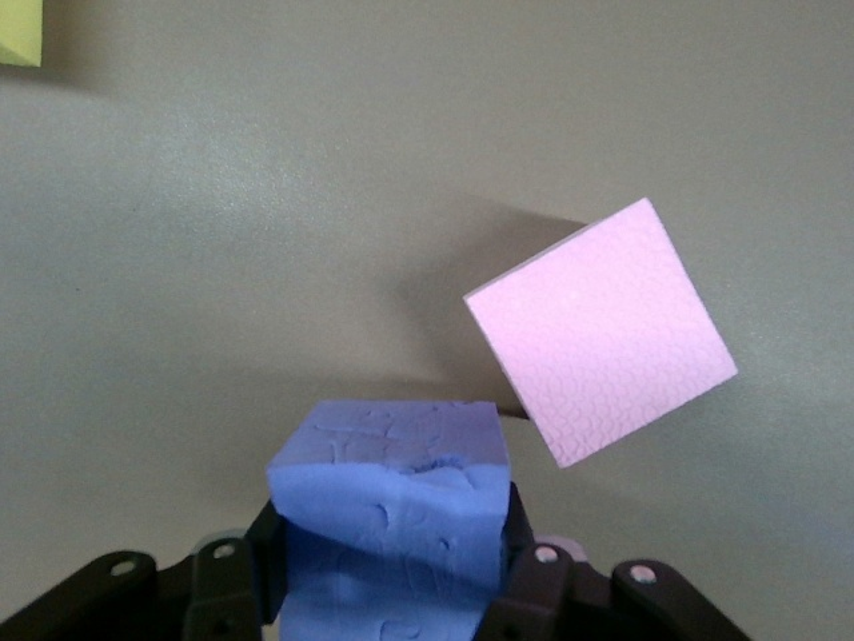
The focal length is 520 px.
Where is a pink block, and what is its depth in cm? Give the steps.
Position in the image: (603, 337)
Endpoints: (512, 383), (692, 284)
Size in the image = √((692 − 512)² + (383 − 284)²) = 205 px
True size ≈ 6.0 cm
Depth = focal length × true size / size in the image = 520 × 6.0 / 205 = 15.2 cm
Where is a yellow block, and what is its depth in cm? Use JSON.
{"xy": [22, 32], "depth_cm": 20.4}
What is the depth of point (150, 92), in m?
0.212
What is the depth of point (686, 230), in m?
0.209
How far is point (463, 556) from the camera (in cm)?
12.8
